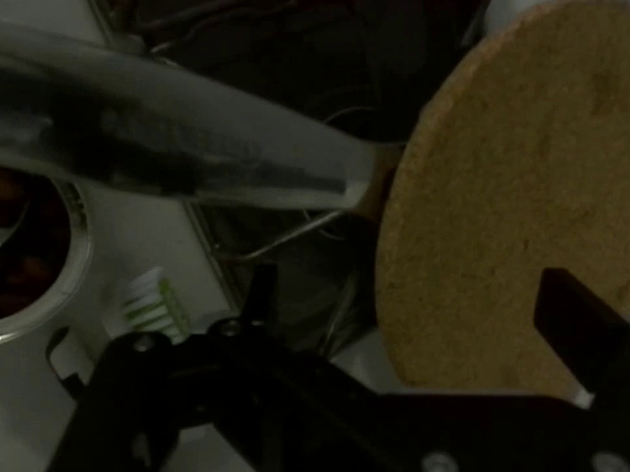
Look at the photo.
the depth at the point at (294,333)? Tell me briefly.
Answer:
Depth: 32.3 cm.
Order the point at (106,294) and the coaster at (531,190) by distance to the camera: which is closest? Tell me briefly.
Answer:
It looks like the coaster at (531,190) is nearer.
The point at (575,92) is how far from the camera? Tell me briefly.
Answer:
About 18.4 cm.
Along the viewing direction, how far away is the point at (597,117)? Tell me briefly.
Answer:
Around 19.6 cm.
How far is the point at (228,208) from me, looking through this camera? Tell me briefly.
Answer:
It's about 27.9 cm away.
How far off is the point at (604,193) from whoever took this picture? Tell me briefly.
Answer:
I'd say 21.5 cm.
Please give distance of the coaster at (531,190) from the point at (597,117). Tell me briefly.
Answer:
Roughly 4.3 cm in a straight line.
